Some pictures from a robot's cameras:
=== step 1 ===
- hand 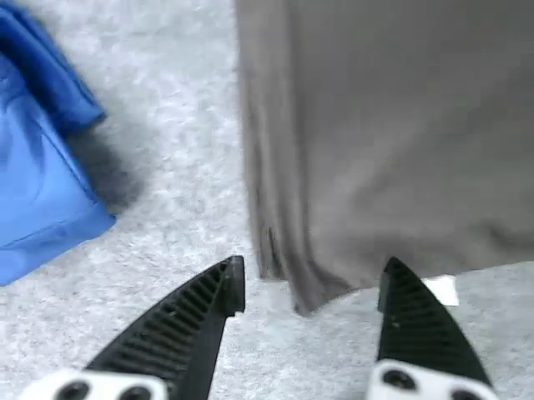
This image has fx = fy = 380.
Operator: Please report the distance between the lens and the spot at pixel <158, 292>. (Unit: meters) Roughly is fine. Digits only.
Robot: 0.22
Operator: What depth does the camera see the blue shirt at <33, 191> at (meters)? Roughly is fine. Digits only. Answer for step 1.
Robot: 0.15
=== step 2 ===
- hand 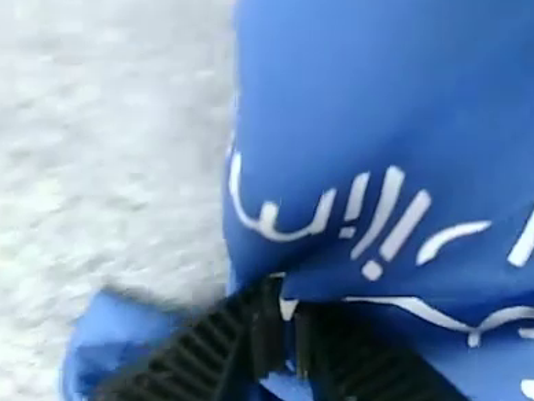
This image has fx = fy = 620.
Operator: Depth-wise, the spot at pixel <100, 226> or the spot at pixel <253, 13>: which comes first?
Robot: spot at pixel <253, 13>
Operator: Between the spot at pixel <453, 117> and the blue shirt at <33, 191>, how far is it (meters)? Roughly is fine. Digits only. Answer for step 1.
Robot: 0.18
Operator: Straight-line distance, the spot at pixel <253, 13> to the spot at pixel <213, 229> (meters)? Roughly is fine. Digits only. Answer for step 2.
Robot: 0.05
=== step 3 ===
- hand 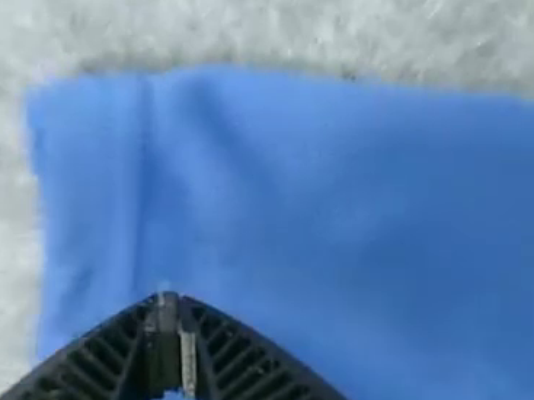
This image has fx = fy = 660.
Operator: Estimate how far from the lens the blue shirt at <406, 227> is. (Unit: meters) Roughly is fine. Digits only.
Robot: 0.14
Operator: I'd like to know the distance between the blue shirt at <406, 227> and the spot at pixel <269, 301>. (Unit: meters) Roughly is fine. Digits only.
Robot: 0.03
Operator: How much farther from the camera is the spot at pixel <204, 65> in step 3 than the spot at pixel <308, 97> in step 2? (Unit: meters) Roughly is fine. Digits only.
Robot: 0.04
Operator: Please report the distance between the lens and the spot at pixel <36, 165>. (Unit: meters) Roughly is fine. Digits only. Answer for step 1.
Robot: 0.15
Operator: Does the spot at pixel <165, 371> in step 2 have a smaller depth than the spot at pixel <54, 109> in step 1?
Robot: Yes
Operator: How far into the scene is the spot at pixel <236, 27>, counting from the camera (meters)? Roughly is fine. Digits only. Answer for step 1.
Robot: 0.16
